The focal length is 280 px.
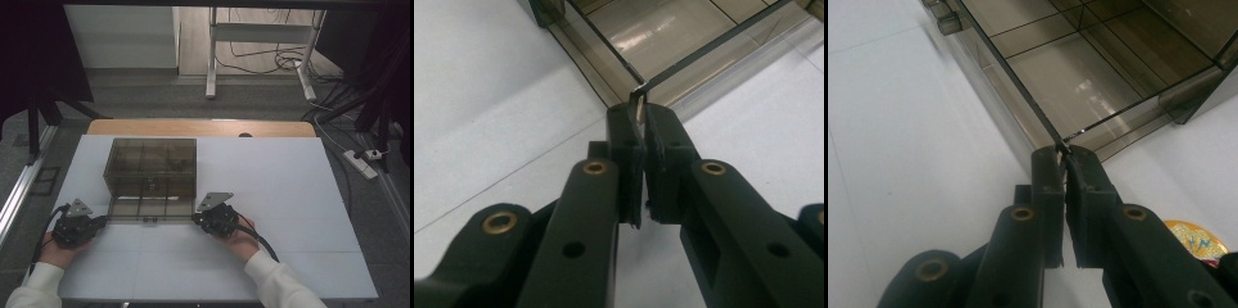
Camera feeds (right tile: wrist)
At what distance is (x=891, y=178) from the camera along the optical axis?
0.408ft

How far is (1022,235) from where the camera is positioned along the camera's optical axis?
2.38 inches

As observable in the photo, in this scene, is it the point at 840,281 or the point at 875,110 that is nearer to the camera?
the point at 840,281

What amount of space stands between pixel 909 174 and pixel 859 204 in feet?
0.08

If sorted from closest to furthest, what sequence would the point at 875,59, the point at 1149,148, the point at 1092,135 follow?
the point at 1092,135, the point at 1149,148, the point at 875,59

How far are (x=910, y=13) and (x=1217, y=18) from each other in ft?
0.56

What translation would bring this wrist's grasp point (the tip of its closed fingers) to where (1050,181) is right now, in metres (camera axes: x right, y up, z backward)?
(-0.006, -0.001, 0.037)

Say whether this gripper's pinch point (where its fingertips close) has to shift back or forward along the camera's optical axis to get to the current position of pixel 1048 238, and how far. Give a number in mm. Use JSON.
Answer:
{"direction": "back", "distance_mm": 42}

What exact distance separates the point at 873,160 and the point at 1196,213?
14.7cm

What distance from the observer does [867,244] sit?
0.11 meters

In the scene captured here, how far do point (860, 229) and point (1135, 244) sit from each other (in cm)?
10.9

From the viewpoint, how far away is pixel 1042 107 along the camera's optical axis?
5.68 inches

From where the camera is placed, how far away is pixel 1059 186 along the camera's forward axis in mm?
73

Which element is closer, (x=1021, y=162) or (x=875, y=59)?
(x=1021, y=162)

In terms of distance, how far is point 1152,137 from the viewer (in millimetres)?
139

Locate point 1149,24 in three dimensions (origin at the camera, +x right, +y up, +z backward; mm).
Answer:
(74, 82, -175)

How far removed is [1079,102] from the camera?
0.487 feet

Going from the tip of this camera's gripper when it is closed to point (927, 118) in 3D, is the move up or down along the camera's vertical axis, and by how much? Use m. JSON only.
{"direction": "up", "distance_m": 0.024}

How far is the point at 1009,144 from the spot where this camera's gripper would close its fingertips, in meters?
0.03

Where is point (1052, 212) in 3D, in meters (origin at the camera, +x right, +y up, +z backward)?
(0.005, -0.015, -0.071)

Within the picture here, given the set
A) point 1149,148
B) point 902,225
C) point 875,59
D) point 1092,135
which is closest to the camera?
point 1092,135

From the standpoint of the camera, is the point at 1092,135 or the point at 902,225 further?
the point at 902,225

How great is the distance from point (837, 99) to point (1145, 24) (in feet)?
0.60

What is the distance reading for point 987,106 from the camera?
0.471ft

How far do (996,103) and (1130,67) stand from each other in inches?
3.16

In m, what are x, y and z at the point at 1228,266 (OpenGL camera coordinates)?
(0.038, -0.022, -0.053)

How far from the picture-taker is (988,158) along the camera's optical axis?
131 millimetres
